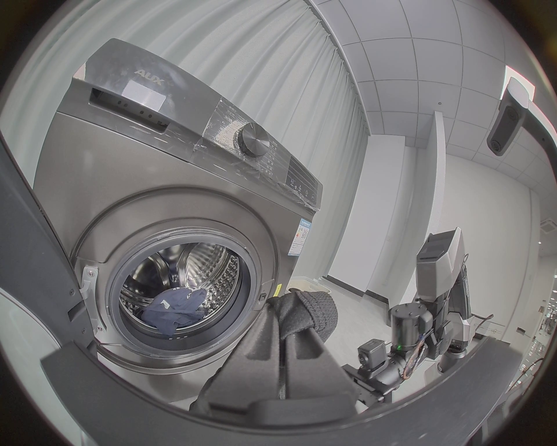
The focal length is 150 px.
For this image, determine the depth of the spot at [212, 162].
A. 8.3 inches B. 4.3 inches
A

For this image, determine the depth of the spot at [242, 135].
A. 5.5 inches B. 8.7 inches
B

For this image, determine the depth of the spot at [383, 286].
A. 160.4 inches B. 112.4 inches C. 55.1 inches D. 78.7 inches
D

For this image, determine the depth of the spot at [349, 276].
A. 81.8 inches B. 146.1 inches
A

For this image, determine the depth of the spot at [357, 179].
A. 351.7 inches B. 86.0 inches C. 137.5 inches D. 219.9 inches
B

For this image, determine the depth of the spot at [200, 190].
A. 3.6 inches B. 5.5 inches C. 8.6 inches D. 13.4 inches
C

